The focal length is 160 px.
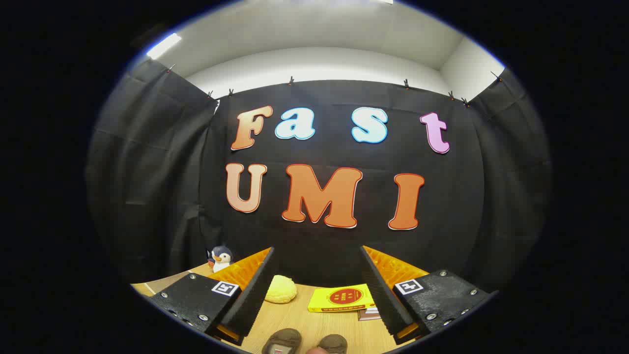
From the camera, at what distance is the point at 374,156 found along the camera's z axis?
0.747 metres

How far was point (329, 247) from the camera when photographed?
73.1 centimetres

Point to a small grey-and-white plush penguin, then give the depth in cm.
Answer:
(220, 258), 54.2 cm

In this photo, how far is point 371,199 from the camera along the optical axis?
0.726 m

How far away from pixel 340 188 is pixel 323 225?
22.0 cm

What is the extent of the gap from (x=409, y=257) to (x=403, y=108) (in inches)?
37.24

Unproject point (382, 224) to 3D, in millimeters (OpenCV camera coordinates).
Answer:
(299, 223, 703)

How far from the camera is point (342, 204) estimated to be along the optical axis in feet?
2.445

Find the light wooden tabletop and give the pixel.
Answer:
[295, 319]

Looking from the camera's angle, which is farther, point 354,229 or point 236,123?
point 236,123

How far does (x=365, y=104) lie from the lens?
0.793 meters

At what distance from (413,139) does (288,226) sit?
83.8 cm

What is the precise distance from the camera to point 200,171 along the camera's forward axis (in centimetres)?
95.4

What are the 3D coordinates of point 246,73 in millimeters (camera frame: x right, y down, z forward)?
(-707, -1234, 1089)

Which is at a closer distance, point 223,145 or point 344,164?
point 344,164

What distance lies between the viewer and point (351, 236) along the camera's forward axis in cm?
72.1

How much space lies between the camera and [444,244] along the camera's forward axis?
0.624 meters

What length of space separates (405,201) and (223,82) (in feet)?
6.502
